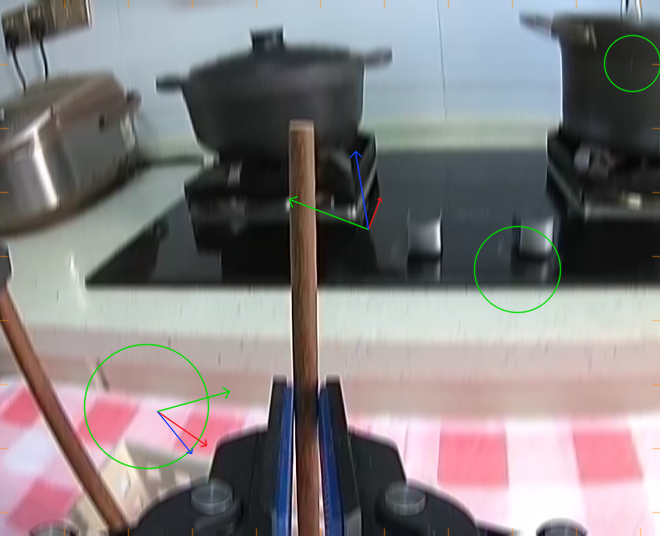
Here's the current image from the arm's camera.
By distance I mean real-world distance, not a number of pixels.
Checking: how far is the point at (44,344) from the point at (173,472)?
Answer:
0.317 meters
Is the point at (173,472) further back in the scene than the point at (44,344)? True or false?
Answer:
False
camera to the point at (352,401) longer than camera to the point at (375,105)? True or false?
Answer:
False
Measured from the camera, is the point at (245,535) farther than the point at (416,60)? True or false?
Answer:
False
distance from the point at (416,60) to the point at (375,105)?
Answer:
0.113 meters
